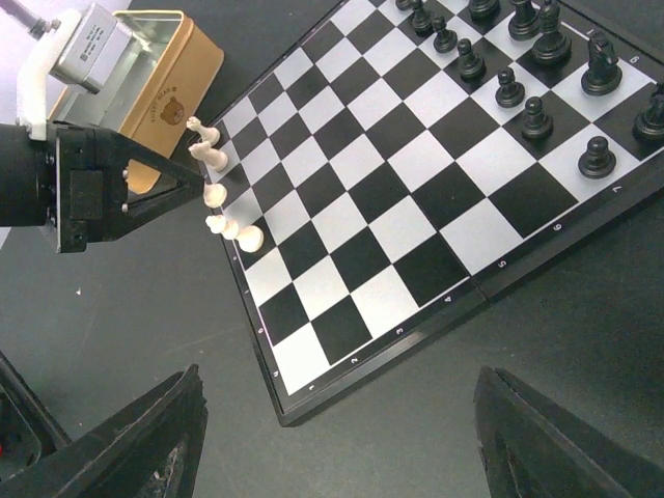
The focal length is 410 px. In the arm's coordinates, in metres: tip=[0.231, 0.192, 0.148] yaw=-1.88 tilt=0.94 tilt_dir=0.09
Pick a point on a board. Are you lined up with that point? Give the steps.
Board: at (399, 196)
Going straight down, the gripper lands at: (466, 405)
Gap right in the image ≈ -0.022 m
Gap up in the image ≈ 0.121 m
Image right, in the arm's axes = (cos(yaw), sin(yaw)) = (cos(-1.88), sin(-1.88)) = (-0.304, -0.953)
Image up, in the arm's axes = (-sin(yaw), cos(yaw)) = (0.953, -0.304)
Move = gap right * image right + gap up * image up = -0.022 * (-0.304, -0.953) + 0.121 * (0.953, -0.304) = (0.122, -0.016) m
Target = tip + move = (0.231, 0.192) + (0.122, -0.016) = (0.353, 0.176) m
Distance to move = sqrt(0.122^2 + (-0.016)^2) = 0.123 m
Lined up (within 0.02 m)? 0.123 >= 0.02, so no
